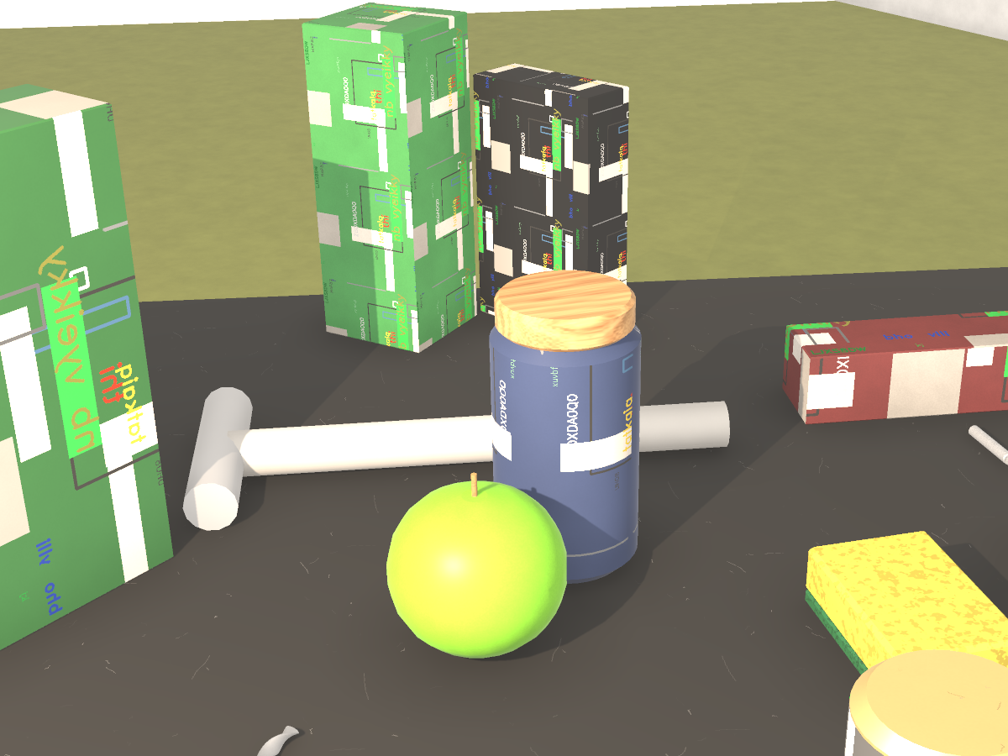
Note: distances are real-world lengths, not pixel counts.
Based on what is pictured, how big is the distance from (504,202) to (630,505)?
0.310m

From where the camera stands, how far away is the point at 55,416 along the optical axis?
0.639m

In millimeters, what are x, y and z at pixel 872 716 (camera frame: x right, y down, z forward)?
(95, 88, 385)

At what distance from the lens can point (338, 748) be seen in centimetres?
58.4

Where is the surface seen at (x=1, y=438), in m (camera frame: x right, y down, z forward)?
(-0.209, 0.025, 0.620)

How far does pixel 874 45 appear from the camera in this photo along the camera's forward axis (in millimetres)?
4460

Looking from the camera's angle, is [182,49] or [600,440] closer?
[600,440]

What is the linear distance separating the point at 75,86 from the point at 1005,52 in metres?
2.686

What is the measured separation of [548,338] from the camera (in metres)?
0.632

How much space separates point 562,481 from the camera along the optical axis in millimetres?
657

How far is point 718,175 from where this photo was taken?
3.340m

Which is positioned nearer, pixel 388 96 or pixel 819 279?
pixel 388 96

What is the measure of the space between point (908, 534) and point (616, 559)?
0.429 ft

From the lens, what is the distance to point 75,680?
628 mm

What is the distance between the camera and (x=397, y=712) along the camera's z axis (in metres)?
0.604

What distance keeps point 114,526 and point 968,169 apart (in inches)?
117.17

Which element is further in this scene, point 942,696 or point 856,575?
point 856,575

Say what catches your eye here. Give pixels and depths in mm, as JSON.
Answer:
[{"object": "sponge", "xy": [900, 601], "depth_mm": 618}, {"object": "box", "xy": [548, 175], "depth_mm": 900}]
